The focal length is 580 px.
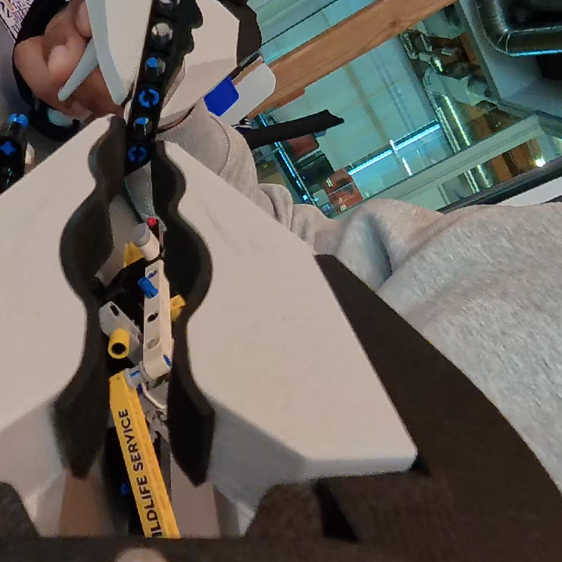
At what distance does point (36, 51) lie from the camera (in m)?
0.240

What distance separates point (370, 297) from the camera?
0.305 ft

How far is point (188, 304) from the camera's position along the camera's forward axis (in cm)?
9.7

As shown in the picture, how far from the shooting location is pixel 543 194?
0.885 metres

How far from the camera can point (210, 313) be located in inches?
3.32

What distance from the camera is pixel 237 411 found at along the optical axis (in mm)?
73

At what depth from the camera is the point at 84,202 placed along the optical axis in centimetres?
9.8

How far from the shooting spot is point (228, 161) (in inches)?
14.31
